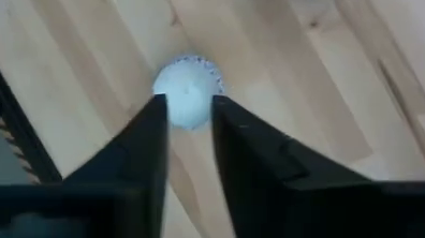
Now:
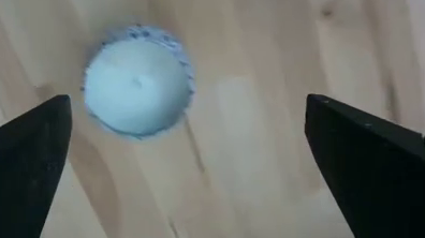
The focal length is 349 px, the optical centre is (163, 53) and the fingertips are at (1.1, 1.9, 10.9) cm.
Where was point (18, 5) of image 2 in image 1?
[108, 56]
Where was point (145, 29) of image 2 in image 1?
[186, 56]
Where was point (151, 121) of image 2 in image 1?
[200, 116]
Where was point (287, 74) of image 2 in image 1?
[295, 71]
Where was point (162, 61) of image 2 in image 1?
[200, 75]
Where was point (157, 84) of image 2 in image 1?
[199, 90]
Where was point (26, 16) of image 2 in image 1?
[113, 62]
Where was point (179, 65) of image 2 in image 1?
[211, 75]
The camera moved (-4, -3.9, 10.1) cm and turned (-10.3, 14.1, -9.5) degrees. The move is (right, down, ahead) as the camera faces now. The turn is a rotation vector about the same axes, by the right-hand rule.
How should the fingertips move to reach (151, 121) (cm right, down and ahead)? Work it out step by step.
In image 1: (200, 116)
Lens distortion: small
Without the rotation = (200, 116) rotated by (10.3, -14.1, 9.5) degrees = (108, 51)
Parallax in y = 51 - 121 = -70 px
Pixels from centre = 51 - 53 = -2 px
Depth = (focal length * move down - pixels from centre * move ahead) / parallax = (349 * (-3.9) - (-2) * 10.1) / (-70) = (-1361.1 - (-20.2)) / (-70) = -1340.9 / (-70) = 19.2 cm
Right of the camera = (x - centre x) * depth / focal length = (151 - 163) * 19.2 / 349 = -0.7 cm
Down from the camera = (y - centre y) * depth / focal length = (121 - 53) * 19.2 / 349 = 3.7 cm
Offset = (right, down, depth) - fingertips = (-0.7, 3.7, 19.2) - (1.1, 1.9, 10.9) = (-1.8, 1.8, 8.3) cm
Between the fingers? no
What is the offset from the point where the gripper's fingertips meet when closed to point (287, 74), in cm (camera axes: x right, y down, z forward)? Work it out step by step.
In image 1: (295, 71)
Lens distortion: small
Without the rotation = (295, 71) rotated by (10.3, -14.1, 9.5) degrees = (204, 22)
Parallax in x = 204 - 287 = -83 px
Pixels from centre = 204 - 163 = 41 px
Depth = (focal length * move right - pixels from centre * move ahead) / parallax = (349 * (-4) - 41 * 10.1) / (-83) = (-1396 - 414.1) / (-83) = -1810.1 / (-83) = 21.8 cm
Right of the camera = (x - centre x) * depth / focal length = (287 - 163) * 21.8 / 349 = 7.7 cm
Down from the camera = (y - centre y) * depth / focal length = (74 - 53) * 21.8 / 349 = 1.3 cm
Offset = (right, down, depth) - fingertips = (7.7, 1.3, 21.8) - (1.1, 1.9, 10.9) = (6.6, -0.6, 10.9) cm
Between the fingers? no
